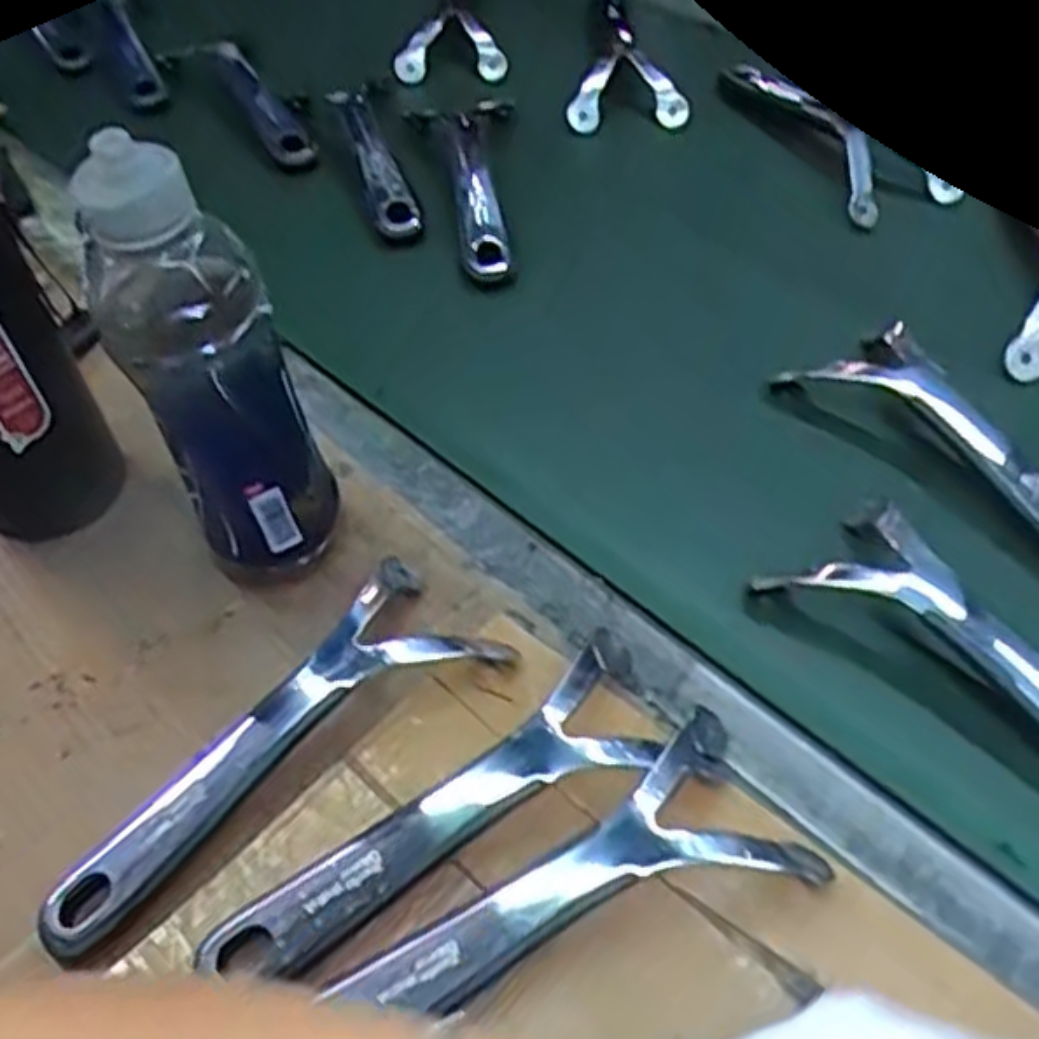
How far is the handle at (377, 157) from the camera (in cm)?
78.8
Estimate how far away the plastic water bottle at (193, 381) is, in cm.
47.5
